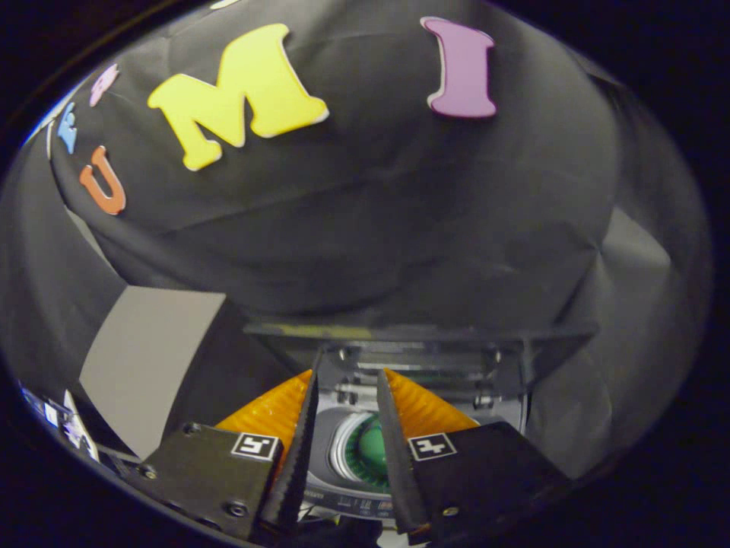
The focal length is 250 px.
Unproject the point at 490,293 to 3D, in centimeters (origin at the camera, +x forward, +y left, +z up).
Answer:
(73.5, -41.8, -7.2)

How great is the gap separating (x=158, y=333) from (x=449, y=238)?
2.210 feet

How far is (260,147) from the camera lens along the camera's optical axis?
0.39 meters

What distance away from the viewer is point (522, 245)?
0.55 metres

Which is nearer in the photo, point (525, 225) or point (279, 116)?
point (279, 116)

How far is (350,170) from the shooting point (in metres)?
0.46

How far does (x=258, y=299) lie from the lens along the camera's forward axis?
3.032ft

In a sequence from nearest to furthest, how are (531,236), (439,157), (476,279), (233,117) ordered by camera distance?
(233,117)
(439,157)
(531,236)
(476,279)

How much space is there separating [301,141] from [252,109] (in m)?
0.13

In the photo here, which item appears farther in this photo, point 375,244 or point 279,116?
point 375,244

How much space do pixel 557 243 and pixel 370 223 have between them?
1.581ft

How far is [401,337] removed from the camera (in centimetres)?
21.1

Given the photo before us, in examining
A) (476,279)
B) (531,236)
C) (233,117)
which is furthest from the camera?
(476,279)

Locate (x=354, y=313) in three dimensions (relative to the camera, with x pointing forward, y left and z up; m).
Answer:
(1.014, 0.042, -0.188)

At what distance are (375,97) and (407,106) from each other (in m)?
0.06

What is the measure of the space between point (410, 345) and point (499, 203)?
48.9 centimetres

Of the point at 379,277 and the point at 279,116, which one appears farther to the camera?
the point at 379,277

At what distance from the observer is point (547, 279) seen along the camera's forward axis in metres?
0.53

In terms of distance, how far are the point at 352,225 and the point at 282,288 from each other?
0.41m

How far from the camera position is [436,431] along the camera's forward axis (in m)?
0.07

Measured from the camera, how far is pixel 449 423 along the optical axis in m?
0.08

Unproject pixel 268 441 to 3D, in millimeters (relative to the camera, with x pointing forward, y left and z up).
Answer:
(58, 32, -64)

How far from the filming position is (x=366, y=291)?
860 millimetres
